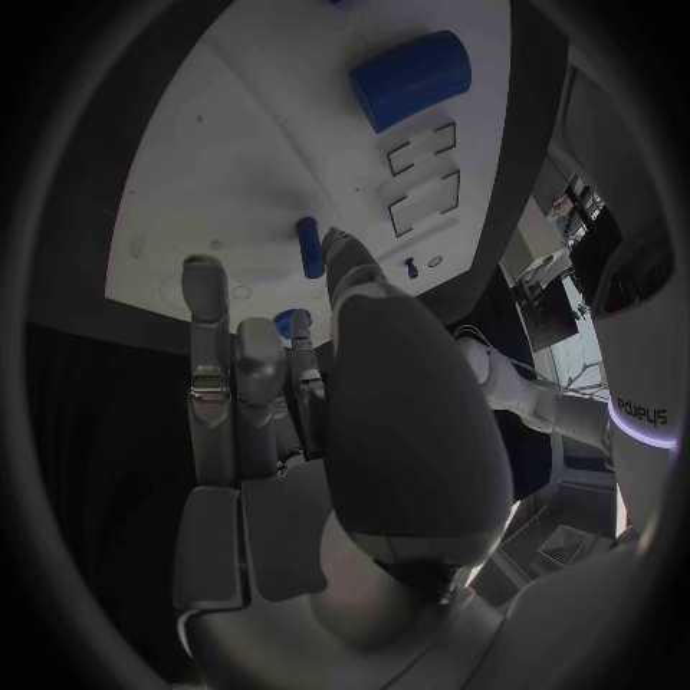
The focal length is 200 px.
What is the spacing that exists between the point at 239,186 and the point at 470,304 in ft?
2.134

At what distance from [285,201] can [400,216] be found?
96 mm

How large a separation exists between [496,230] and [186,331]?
1.591ft

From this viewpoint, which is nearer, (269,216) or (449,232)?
(269,216)

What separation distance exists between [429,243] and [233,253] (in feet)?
0.705

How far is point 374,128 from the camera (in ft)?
0.261

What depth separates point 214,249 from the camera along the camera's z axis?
0.419ft

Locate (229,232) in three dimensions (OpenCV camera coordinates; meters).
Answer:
(-0.083, -0.067, 0.121)

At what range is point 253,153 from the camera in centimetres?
8.3

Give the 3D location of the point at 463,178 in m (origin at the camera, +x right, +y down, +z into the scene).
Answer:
(0.121, -0.130, 0.141)

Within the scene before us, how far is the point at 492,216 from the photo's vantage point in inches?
7.77

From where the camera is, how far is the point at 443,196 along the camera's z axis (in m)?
0.137

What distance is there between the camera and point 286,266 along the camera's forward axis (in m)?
0.180

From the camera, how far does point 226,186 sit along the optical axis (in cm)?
9.2

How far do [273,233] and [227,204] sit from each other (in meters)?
0.042

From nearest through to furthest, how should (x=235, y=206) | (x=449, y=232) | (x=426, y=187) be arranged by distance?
1. (x=235, y=206)
2. (x=426, y=187)
3. (x=449, y=232)

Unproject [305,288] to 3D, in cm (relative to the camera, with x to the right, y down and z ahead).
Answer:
(-4.3, -5.5, 23.3)

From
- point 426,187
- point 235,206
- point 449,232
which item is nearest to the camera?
point 235,206

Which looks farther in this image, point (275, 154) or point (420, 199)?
point (420, 199)

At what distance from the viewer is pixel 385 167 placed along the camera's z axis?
12.6 cm

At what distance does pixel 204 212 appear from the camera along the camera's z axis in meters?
0.099

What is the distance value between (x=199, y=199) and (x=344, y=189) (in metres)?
0.107

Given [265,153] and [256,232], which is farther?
[256,232]
